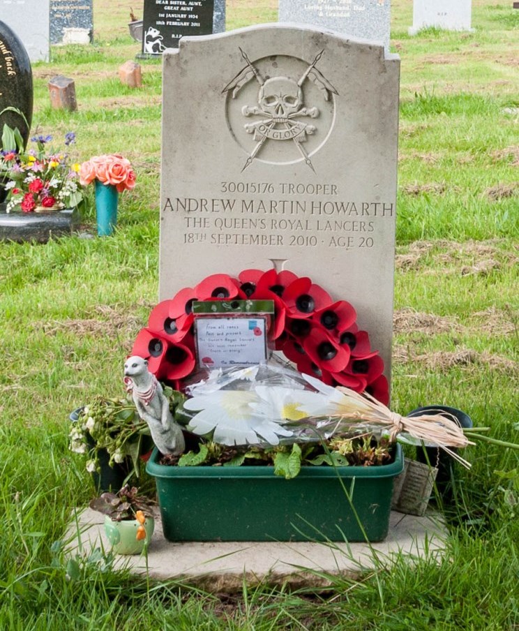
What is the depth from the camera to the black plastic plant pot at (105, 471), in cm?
287.1
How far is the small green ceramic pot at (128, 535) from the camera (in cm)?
255.7
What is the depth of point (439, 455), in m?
2.900
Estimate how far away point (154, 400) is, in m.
2.590
